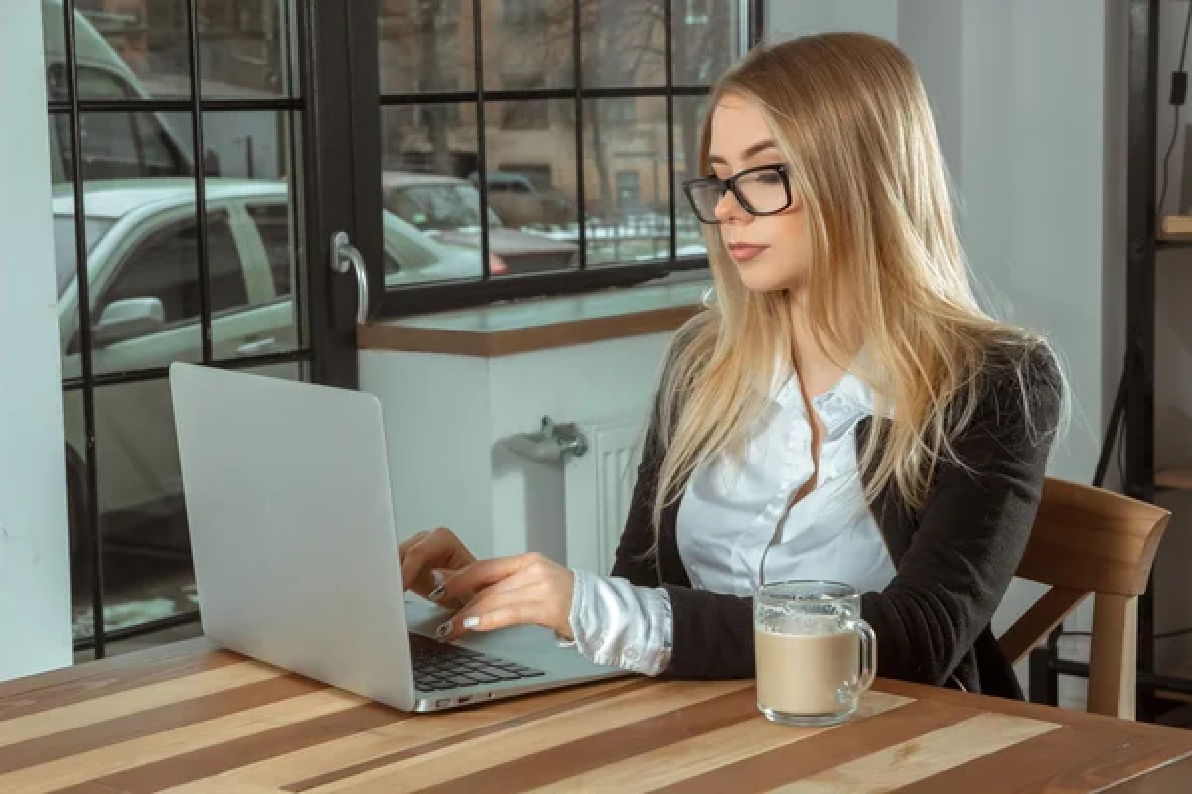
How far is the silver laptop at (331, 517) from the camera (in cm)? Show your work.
Edges: (177, 363), (480, 703)
Real size ≈ 32.5 cm
Size in the image = √((480 − 177)² + (703 − 363)²) = 455 px
Focal length ≈ 2870 px
Depth = focal length × real size ÷ size in the image = 2870 × 32.5 ÷ 455 = 205.0 cm
